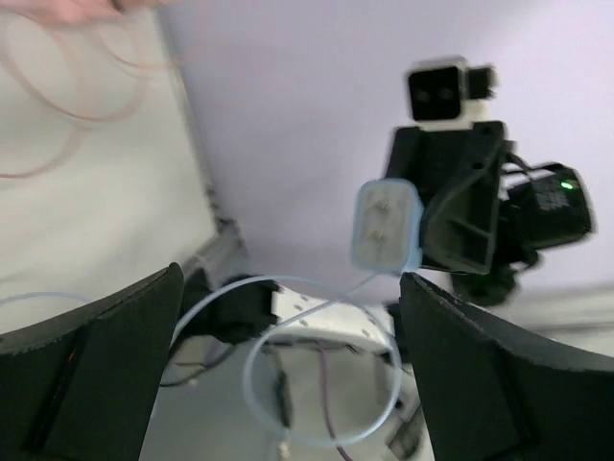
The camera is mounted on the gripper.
Query: Find the depth of the spot at pixel column 377, row 84. Give it in cm. Tell me briefly.
Result: Somewhere near 66.1 cm.
Query: Find the depth of the spot at pixel column 135, row 132. Give it in cm. Tell me briefly.
Result: Somewhere near 52.7 cm.
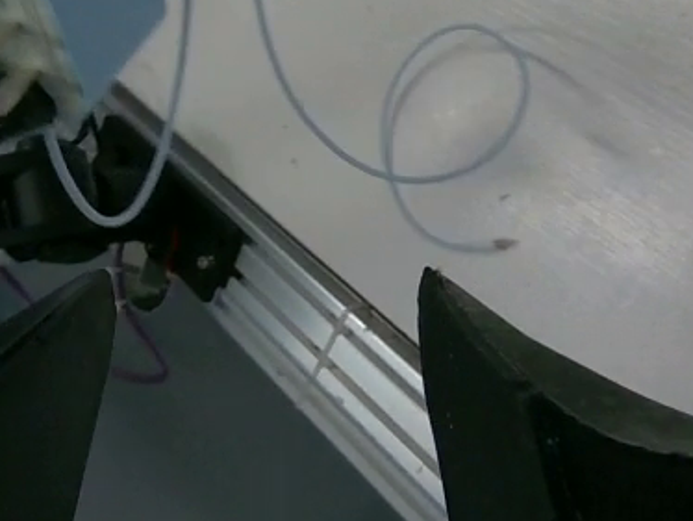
Query: Find the depth of the spot at pixel column 441, row 392. Give it in cm. Tell me briefly.
Result: Somewhere near 12.5 cm.
Query: Find the depth of the spot at pixel column 254, row 438. Give it in cm. Tell me briefly.
Result: Somewhere near 57.2 cm.
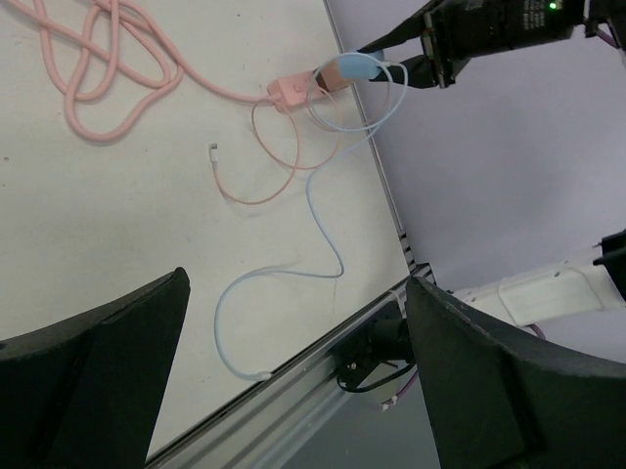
Query: Find the depth of the spot at pixel column 255, row 163. Give it in cm. Tell me briefly.
Result: Somewhere near 52.2 cm.
Query: Find the depth of the spot at pixel column 85, row 409. Give it in cm. Tell me briefly.
Result: Somewhere near 8.3 cm.
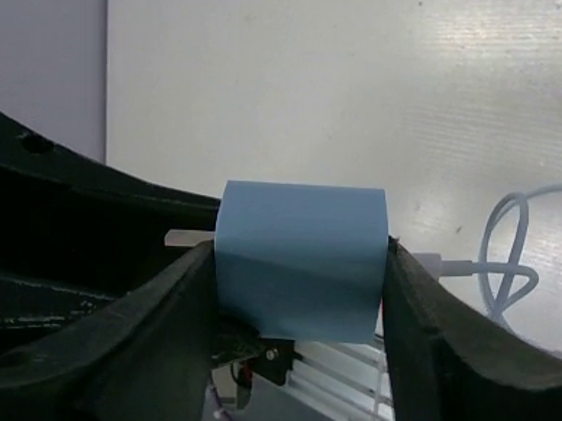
Query: Find the depth of the spot at pixel column 456, row 84. Give it in cm. Tell me briefly.
Result: Somewhere near 42.2 cm.
Query: Find the depth of the spot at pixel column 401, row 224. Give it in cm. Tell me briefly.
Result: Somewhere near 47.4 cm.
